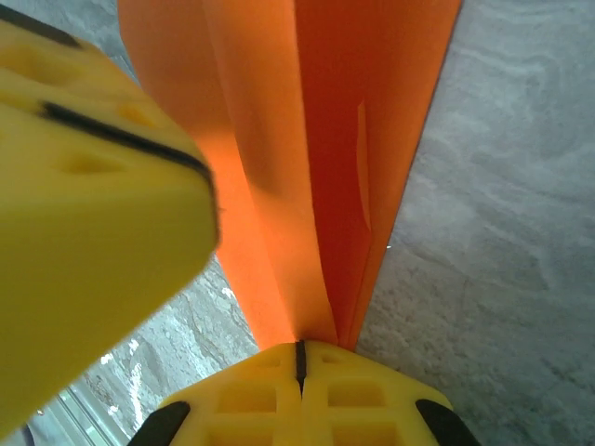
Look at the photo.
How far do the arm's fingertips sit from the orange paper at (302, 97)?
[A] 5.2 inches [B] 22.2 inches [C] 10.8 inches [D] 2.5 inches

[D]

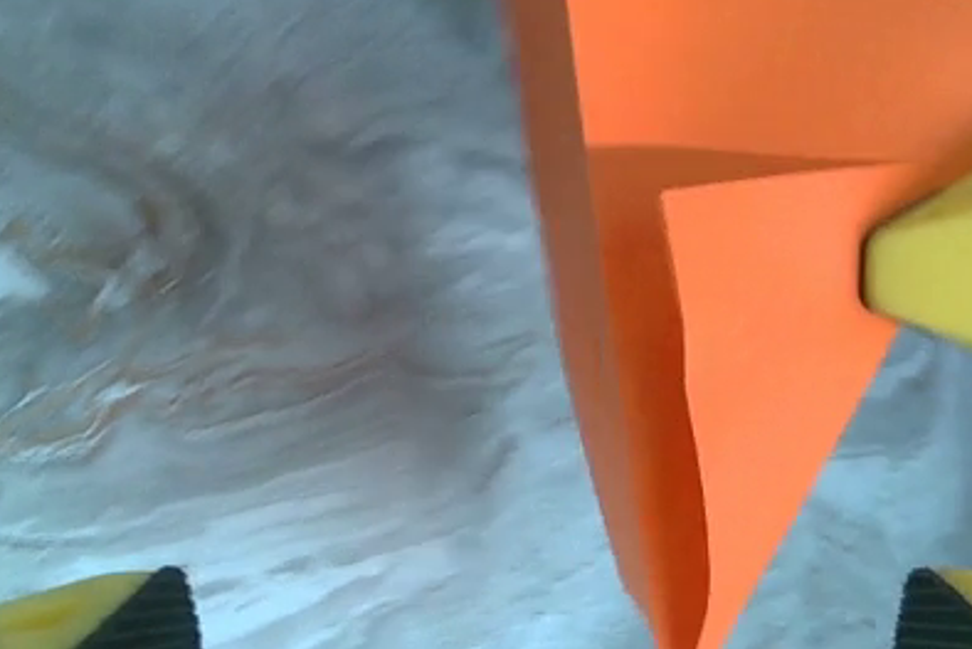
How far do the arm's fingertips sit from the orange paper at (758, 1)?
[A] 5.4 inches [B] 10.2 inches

[A]

